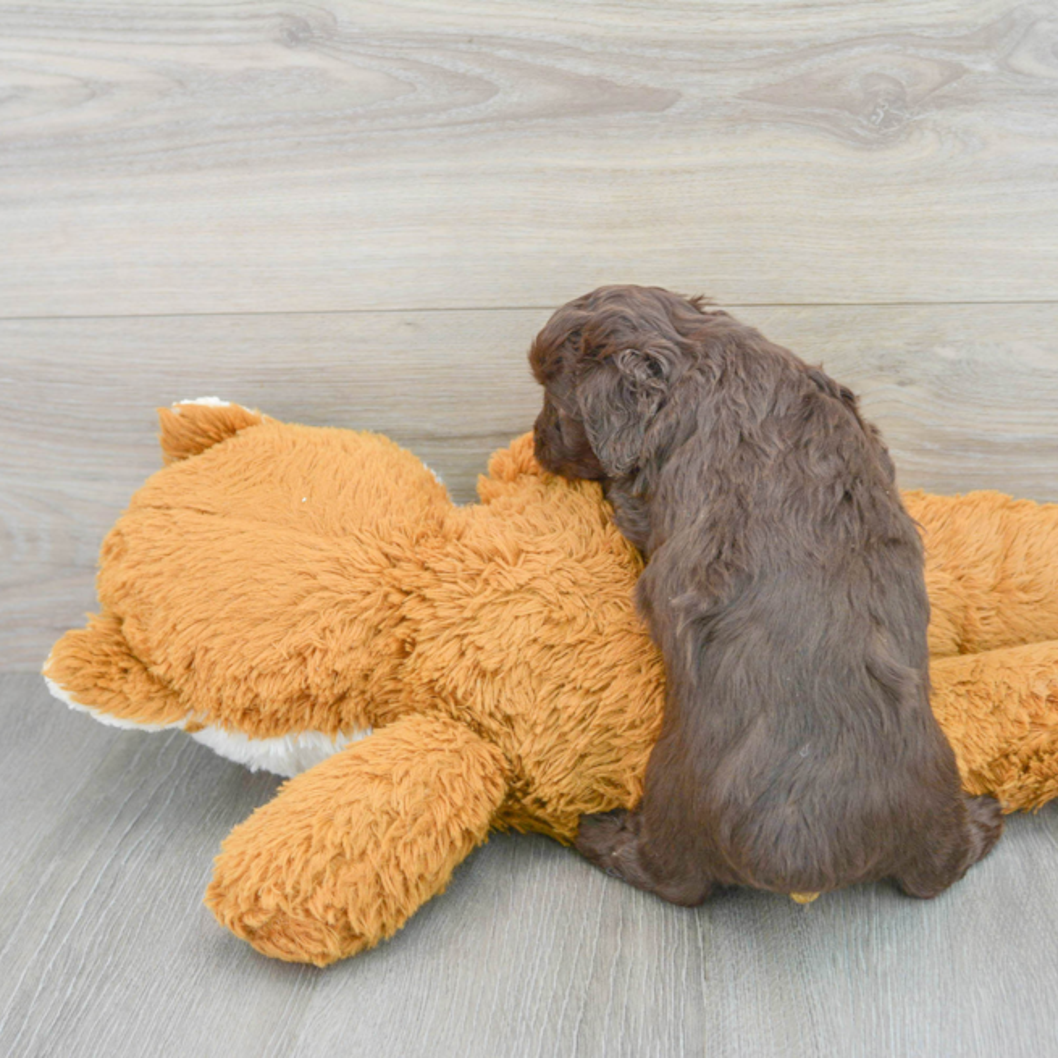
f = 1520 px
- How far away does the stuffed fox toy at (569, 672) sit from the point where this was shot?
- around 68.2cm
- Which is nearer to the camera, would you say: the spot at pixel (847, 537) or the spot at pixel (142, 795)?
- the spot at pixel (847, 537)
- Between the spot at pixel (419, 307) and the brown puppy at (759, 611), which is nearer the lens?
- the brown puppy at (759, 611)
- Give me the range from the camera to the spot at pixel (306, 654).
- around 68.2cm
